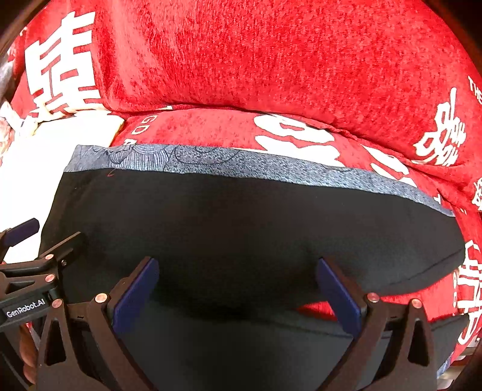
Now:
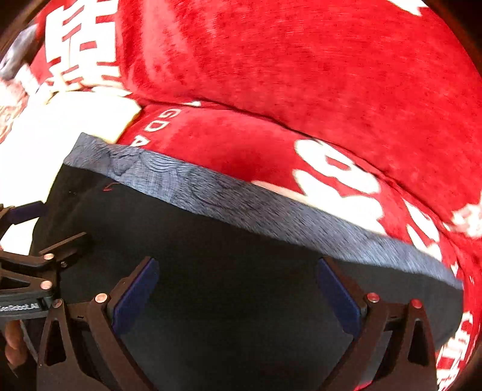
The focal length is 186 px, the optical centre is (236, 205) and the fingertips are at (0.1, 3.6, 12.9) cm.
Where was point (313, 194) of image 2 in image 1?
[272, 148]
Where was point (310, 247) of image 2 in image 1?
[277, 178]
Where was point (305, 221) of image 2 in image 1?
[267, 162]
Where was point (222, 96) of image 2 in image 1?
[189, 95]
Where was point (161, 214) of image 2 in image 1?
[155, 182]
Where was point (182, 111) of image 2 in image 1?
[159, 115]
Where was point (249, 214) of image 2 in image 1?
[223, 165]
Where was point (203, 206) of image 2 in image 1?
[188, 166]
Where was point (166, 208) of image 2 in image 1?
[158, 176]
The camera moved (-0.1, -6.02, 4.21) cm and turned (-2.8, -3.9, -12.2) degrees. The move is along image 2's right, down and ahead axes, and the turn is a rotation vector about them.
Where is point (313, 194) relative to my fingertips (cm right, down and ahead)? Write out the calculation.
In image 1: (272, 148)
Lens distortion: small
With the camera's turn undone = (272, 148) rotated by (2.8, 3.9, 12.2) degrees = (299, 147)
Disparity in y = 147 - 194 = -47 px
Pixels from centre = 147 - 205 = -58 px
Depth = (focal length · move down - pixels from centre · move ahead) / disparity = (186 · (-6.02) - (-58) · 4.21) / (-47) = (-1119.72 - (-244.18)) / (-47) = -875.54 / (-47) = 18.6 cm
Right of the camera ≈ 8.2 cm
Down from the camera ≈ -1.2 cm
From the fingertips = (right, down, depth) - fingertips = (8.2, -1.2, 18.6) - (0.1, 3.6, 12.9) = (8.1, -4.8, 5.7) cm
Between the fingers? no
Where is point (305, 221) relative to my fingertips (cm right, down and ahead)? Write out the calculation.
In image 1: (267, 162)
Lens distortion: small
With the camera's turn undone = (267, 162) rotated by (2.8, 3.9, 12.2) degrees = (290, 161)
Disparity in y = 161 - 221 = -60 px
Pixels from centre = 161 - 205 = -44 px
Depth = (focal length · move down - pixels from centre · move ahead) / disparity = (186 · (-6.02) - (-44) · 4.21) / (-60) = (-1119.72 - (-185.24)) / (-60) = -934.48 / (-60) = 15.6 cm
Right of the camera ≈ 6.0 cm
Down from the camera ≈ 1.4 cm
From the fingertips = (right, down, depth) - fingertips = (6.0, 1.4, 15.6) - (0.1, 3.6, 12.9) = (5.9, -2.2, 2.7) cm
Between the fingers? no
